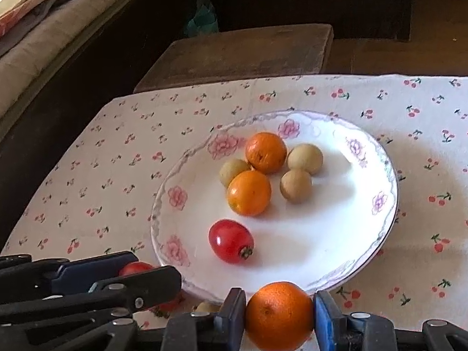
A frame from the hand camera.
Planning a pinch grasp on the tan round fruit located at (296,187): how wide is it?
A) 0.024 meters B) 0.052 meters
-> A
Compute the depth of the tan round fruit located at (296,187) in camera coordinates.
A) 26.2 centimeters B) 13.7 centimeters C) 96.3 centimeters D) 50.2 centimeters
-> A
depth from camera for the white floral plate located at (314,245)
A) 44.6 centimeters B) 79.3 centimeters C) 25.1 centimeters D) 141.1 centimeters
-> C
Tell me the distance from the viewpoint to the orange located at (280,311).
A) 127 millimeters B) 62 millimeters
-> A
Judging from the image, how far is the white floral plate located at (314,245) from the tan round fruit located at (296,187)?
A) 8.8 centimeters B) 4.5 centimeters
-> B
